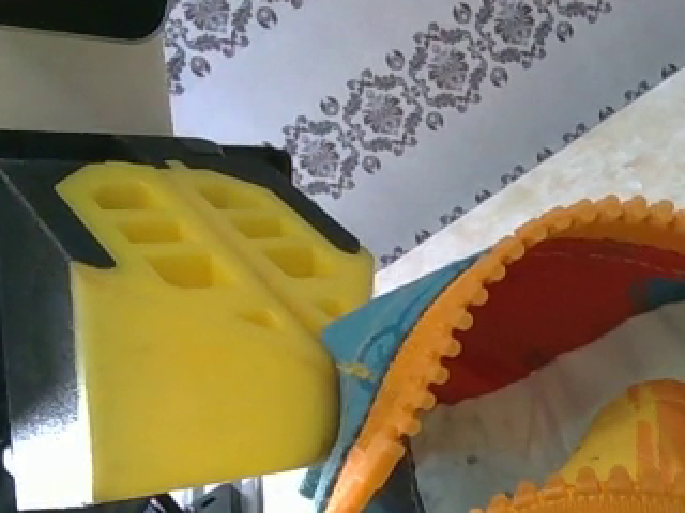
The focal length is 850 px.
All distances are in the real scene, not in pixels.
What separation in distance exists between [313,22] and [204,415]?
1.803ft

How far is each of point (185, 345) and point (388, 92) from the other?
56.3cm

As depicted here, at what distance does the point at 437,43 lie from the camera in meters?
0.646

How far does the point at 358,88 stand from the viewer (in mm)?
653

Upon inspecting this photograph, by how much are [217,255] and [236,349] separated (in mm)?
22

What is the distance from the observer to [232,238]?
0.137 metres

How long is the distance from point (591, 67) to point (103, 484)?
61.9 cm

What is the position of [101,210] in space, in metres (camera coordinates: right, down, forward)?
(-0.036, -0.007, 0.135)

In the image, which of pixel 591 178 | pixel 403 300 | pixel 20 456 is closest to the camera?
pixel 403 300

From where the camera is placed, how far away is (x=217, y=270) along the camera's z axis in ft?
0.423

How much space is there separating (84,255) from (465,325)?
0.055 m

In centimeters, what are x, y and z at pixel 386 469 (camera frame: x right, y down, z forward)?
(0.5, 2.5, 9.7)

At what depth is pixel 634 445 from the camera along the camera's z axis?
0.285 ft

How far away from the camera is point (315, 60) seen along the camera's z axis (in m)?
0.643

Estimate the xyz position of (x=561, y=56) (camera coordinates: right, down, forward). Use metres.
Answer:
(0.171, -0.154, 0.658)

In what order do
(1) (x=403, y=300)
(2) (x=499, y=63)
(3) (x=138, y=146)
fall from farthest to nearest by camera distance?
(2) (x=499, y=63)
(3) (x=138, y=146)
(1) (x=403, y=300)

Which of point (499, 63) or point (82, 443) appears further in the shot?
point (499, 63)

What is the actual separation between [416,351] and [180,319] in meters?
0.033

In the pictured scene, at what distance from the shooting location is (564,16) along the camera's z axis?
0.647 m

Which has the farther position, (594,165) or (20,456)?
(594,165)

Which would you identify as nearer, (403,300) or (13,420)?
(403,300)

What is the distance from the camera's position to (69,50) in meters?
0.165

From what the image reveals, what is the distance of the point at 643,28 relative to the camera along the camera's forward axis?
0.656 m
